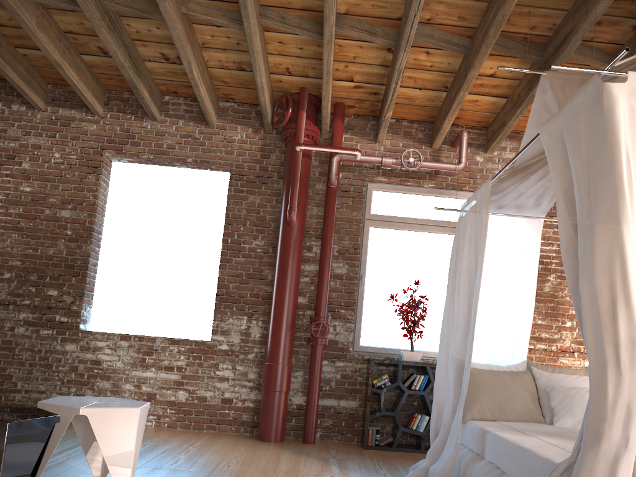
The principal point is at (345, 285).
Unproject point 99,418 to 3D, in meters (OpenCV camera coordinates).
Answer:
(-1.30, 0.71, 2.91)

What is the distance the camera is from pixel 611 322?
2.11m

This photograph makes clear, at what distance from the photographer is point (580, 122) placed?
2373 mm

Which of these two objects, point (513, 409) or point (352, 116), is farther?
point (352, 116)

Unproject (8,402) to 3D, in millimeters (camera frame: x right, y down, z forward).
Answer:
(-3254, 1131, 5299)

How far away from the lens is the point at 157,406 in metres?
5.36

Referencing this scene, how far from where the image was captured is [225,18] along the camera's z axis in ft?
13.9

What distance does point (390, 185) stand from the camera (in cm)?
580

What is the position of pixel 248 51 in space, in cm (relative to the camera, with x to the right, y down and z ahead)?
(-77, -185, 433)

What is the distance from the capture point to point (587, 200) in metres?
2.28

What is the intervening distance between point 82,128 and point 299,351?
3205 millimetres

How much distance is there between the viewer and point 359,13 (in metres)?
4.19

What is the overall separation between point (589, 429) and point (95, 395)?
4.70 metres

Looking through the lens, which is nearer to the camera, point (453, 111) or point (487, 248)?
point (487, 248)

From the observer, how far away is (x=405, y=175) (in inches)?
226

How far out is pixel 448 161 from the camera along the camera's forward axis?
579 centimetres

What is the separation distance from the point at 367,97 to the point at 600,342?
3952 millimetres

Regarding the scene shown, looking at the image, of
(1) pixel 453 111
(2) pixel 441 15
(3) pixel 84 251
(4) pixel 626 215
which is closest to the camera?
(4) pixel 626 215

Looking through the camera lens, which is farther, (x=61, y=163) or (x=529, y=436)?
(x=61, y=163)

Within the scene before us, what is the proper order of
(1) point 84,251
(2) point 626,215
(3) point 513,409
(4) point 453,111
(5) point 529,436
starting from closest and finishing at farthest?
(2) point 626,215 → (5) point 529,436 → (3) point 513,409 → (4) point 453,111 → (1) point 84,251

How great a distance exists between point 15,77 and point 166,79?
1338mm

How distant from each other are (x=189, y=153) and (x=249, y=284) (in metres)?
1.51

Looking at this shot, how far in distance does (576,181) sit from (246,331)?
3.80 metres
